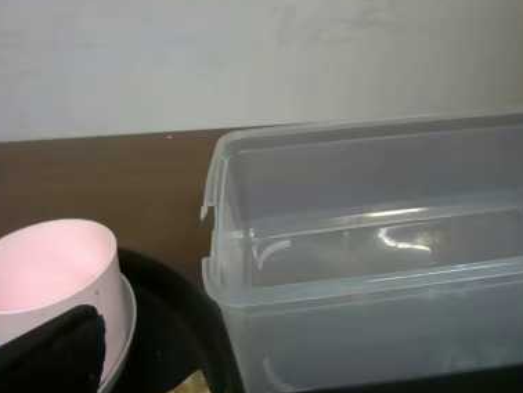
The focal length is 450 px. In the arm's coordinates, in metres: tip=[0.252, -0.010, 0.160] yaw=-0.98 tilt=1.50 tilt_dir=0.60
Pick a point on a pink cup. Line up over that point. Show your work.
Pink cup: at (46, 270)
Where the gripper would land: below the image
Offset right in the image ≈ -0.166 m
Offset up in the image ≈ 0.137 m
Image right, in the arm's axes = (cos(yaw), sin(yaw)) = (cos(-0.98), sin(-0.98)) = (0.557, -0.830)
Image up, in the arm's axes = (-sin(yaw), cos(yaw)) = (0.830, 0.557)
Move = offset right × image right + offset up × image up = -0.166 × (0.557, -0.830) + 0.137 × (0.830, 0.557) = (0.021, 0.214) m
New position = tip + move = (0.252, -0.010) + (0.021, 0.214) = (0.273, 0.204) m
Length of the move = √(0.021² + 0.214²) = 0.215 m
Lined up to begin with (within 0.02 m)? 0.215 ≥ 0.02, so no
